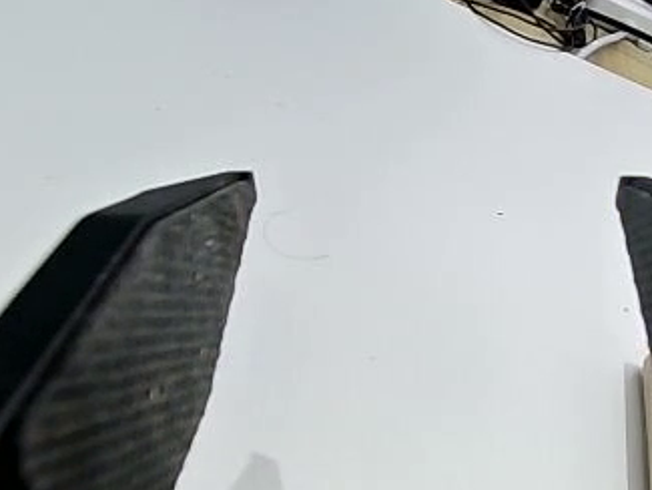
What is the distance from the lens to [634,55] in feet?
1.688

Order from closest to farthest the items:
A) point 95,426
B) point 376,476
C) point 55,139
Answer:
point 95,426 → point 376,476 → point 55,139

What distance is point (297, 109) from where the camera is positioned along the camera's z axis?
280mm

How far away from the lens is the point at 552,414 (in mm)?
184

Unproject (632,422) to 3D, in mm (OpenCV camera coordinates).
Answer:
(98, 57, 187)

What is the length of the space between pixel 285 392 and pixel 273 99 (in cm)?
15.3

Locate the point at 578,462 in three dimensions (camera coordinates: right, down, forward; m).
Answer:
(0.073, 0.063, 0.173)

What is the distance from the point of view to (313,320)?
0.193 metres

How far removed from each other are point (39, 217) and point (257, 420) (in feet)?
0.300

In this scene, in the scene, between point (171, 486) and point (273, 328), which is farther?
point (273, 328)

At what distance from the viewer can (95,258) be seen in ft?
0.232

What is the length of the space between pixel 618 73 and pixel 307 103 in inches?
12.89

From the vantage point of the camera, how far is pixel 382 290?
208 mm

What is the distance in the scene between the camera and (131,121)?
9.64 inches

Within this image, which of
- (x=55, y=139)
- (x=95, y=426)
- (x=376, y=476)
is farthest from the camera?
(x=55, y=139)

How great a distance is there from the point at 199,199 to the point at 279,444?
3.71 inches

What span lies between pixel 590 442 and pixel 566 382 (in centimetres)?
2.1

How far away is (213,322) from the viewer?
0.305ft

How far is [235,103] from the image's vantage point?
272 mm

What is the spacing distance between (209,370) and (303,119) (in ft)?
0.643

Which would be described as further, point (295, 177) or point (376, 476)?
point (295, 177)

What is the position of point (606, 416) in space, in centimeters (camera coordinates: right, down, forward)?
(8.9, 5.5, 18.7)
